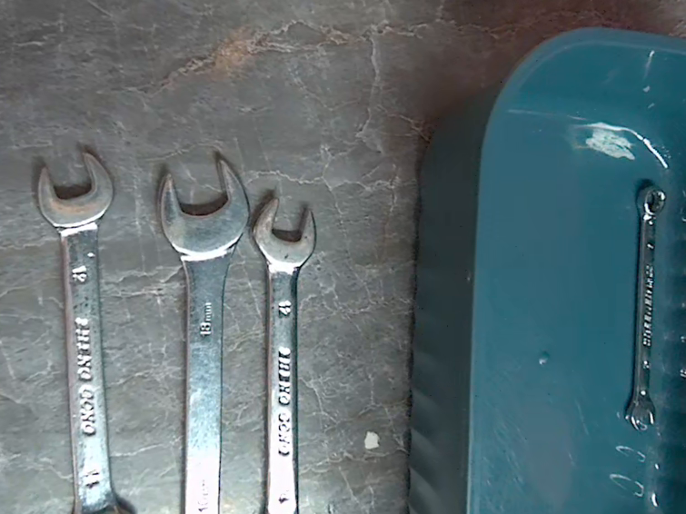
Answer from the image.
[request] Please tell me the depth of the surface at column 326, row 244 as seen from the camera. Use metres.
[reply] 0.257 metres
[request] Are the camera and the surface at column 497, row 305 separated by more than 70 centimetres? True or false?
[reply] false
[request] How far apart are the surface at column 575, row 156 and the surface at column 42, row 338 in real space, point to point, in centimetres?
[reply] 24.5 centimetres
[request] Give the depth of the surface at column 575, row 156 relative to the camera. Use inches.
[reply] 11.7 inches
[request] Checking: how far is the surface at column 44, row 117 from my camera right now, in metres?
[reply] 0.212 metres
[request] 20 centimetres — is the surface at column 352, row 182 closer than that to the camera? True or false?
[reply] false
